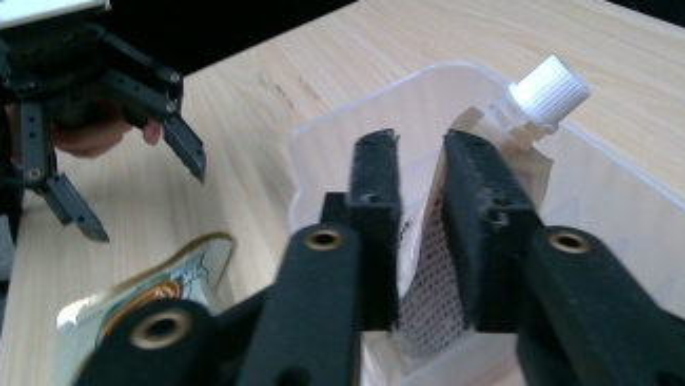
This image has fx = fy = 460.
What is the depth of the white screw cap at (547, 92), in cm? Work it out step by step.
True span ≈ 1.7 cm
Edge pixels: (526, 113), (570, 70)
Span in pixels = sqrt((570 - 526)^2 + (113 - 70)^2) = 62 px
Distance = focal length * true span / span in pixels = 460 * 1.7 / 62 = 12.6 cm
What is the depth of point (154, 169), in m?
0.424
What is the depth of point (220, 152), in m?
0.422
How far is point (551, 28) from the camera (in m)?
0.464
